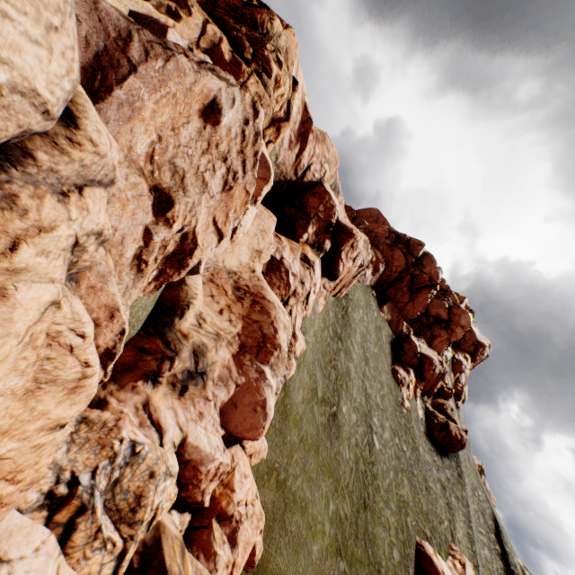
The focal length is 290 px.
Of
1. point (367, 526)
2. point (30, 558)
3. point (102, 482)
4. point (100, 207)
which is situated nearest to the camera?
point (100, 207)

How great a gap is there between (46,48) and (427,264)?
51237 mm

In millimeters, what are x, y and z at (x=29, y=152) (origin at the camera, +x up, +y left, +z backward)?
(1300, 2483, -2764)

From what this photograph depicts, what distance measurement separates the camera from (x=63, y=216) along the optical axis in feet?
10.3

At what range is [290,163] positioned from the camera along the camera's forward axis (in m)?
20.8

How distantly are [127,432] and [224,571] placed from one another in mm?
8424

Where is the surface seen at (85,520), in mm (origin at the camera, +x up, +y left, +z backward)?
(-4929, 4264, -6078)

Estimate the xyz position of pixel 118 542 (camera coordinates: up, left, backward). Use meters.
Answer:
(-5.94, 3.95, -6.71)

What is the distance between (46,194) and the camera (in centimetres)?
296

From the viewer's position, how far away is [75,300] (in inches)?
147

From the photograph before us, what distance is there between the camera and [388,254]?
44406 millimetres

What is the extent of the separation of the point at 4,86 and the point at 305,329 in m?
19.4

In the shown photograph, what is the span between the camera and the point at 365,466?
25.8 m

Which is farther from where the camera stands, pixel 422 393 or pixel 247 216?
pixel 422 393

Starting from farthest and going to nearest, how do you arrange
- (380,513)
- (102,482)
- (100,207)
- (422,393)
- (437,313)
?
(437,313)
(422,393)
(380,513)
(102,482)
(100,207)

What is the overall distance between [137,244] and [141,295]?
2033 millimetres

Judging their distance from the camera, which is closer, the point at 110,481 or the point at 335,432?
the point at 110,481

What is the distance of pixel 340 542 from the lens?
20250mm

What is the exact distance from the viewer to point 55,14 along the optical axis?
2.24 meters

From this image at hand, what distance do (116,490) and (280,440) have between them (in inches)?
449

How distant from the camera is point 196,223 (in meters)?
7.79

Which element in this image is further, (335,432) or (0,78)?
(335,432)

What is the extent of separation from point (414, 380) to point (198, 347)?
4157 cm
